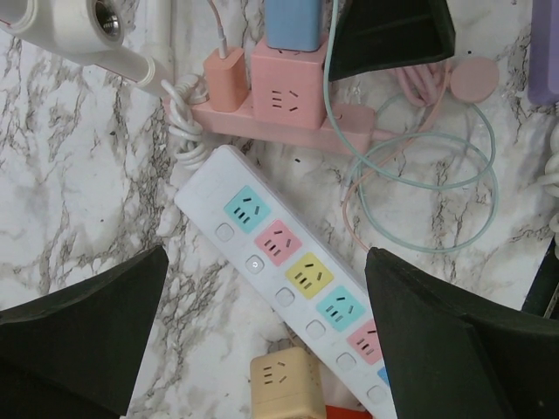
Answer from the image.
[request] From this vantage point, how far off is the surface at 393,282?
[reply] around 4.4 inches
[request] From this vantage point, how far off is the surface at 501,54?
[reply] around 12.2 inches
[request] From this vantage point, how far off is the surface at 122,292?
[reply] around 4.2 inches
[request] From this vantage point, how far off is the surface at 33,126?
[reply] around 16.3 inches
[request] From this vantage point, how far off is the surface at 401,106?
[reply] around 12.9 inches
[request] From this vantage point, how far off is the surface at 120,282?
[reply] around 4.2 inches
